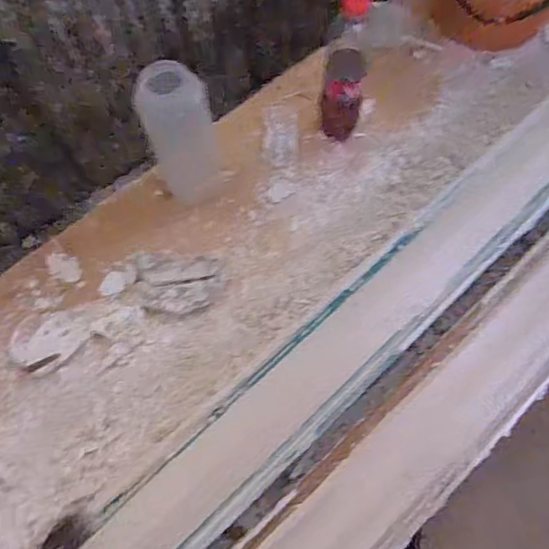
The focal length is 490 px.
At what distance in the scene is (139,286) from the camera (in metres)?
0.687

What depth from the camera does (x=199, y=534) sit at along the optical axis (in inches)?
21.30

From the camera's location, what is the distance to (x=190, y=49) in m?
1.219

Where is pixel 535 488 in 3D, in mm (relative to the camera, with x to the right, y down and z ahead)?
(619, 508, 1171)

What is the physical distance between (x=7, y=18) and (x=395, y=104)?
77.0 centimetres

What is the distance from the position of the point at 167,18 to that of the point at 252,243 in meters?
0.759

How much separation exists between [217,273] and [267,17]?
97.7 cm

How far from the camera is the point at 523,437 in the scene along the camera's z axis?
1.190 metres

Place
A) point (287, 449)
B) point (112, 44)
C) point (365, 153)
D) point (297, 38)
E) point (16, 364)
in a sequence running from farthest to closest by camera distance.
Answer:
point (297, 38) > point (112, 44) > point (365, 153) > point (16, 364) > point (287, 449)

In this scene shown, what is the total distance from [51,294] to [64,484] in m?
0.250

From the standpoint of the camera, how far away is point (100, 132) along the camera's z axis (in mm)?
1306

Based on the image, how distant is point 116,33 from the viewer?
1164mm

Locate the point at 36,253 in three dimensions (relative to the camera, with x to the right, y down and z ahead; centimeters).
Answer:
(-34.7, -3.1, 72.6)

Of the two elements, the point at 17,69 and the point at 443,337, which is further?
the point at 17,69

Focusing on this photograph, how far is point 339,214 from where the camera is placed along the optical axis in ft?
2.368

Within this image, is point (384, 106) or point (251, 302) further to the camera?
point (384, 106)

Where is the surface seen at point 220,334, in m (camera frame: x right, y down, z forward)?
(-0.072, 0.080, 0.657)

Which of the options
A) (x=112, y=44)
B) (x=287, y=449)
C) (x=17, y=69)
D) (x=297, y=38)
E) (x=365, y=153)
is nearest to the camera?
(x=287, y=449)

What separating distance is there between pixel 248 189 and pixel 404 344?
326 mm

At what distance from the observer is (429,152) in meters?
0.770

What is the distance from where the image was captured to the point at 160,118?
0.599 m

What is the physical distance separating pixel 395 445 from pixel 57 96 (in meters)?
1.067

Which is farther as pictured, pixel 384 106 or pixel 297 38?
pixel 297 38
